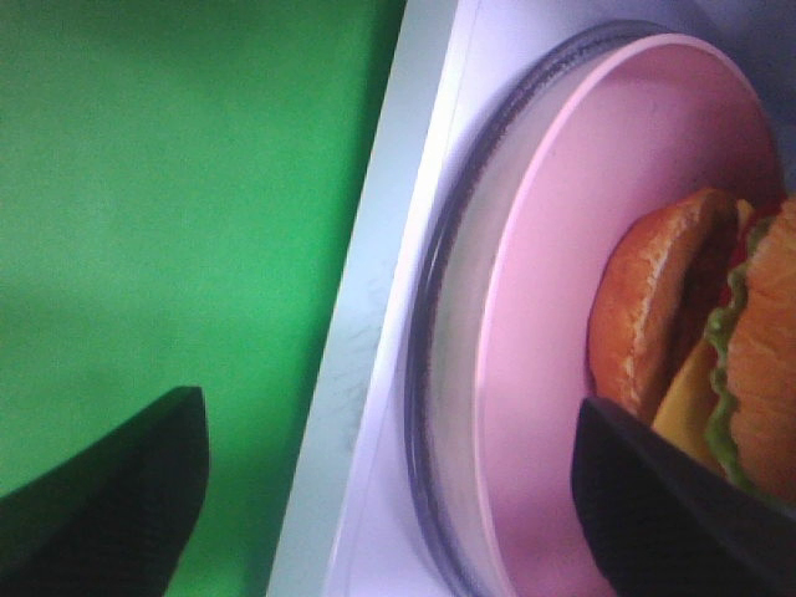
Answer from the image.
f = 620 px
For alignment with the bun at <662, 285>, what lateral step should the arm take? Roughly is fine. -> right: 9 centimetres
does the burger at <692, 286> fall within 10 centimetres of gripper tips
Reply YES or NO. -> NO
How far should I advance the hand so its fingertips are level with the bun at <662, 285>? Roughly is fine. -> approx. 9 centimetres
